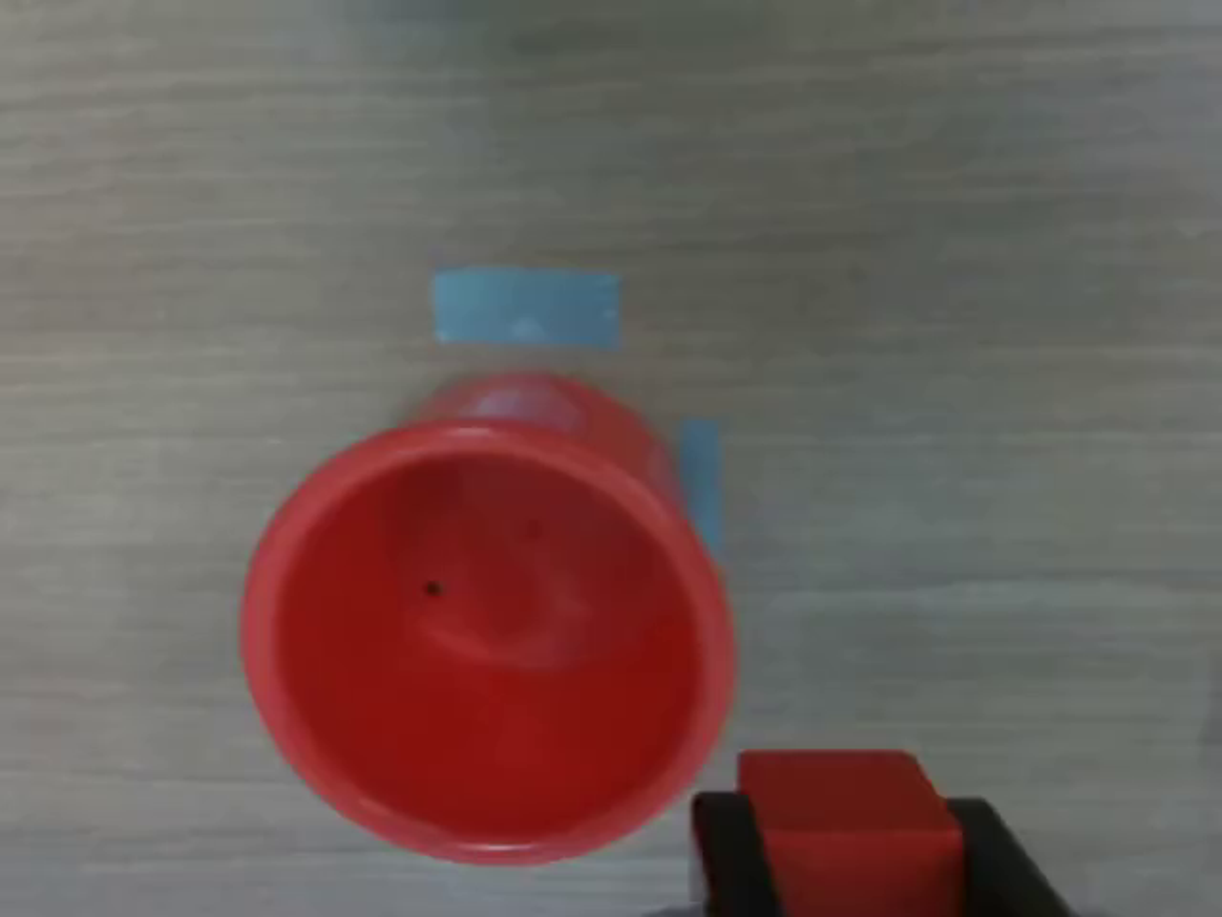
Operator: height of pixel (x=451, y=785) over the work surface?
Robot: 2.5 in.
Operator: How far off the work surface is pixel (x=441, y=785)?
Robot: 2.5 in.
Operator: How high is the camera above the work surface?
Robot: 10.7 in.
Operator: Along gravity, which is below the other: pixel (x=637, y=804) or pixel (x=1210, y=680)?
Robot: Pixel (x=1210, y=680).
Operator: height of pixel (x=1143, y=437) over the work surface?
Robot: 0.0 in.
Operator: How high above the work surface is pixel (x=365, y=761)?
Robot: 2.8 in.
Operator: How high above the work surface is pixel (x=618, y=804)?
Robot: 2.8 in.
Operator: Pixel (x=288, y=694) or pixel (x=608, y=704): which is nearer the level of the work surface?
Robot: Pixel (x=608, y=704).
